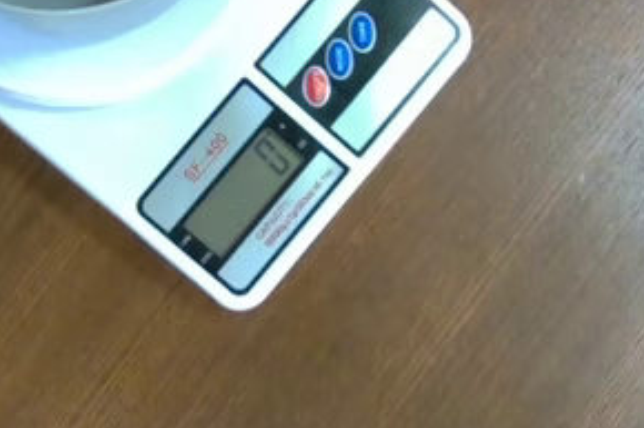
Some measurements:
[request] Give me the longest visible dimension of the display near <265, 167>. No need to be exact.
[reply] 2 inches
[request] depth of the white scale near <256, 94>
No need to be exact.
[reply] 11 inches
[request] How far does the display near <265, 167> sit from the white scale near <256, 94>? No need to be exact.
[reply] 1 inch
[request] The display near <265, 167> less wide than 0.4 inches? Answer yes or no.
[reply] no
